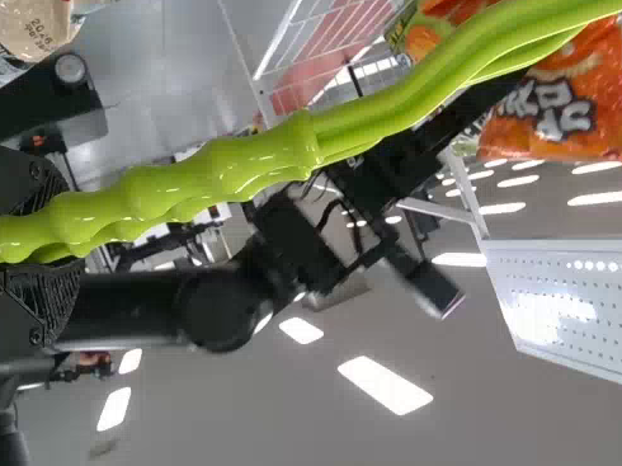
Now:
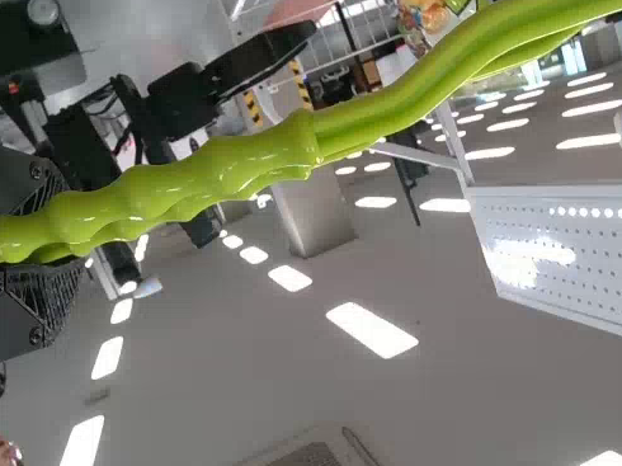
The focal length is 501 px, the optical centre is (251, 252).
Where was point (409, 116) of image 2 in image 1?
moved
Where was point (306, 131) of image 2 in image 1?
moved
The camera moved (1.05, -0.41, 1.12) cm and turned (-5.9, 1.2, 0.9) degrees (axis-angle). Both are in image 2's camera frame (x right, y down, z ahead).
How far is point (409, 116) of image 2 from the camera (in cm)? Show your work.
Match in image 1: it moved, so can't triangulate
Estimated depth ≈ 12.1 cm
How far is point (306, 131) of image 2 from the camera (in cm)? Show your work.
Match in image 1: it moved, so can't triangulate
Estimated depth ≈ 12.1 cm
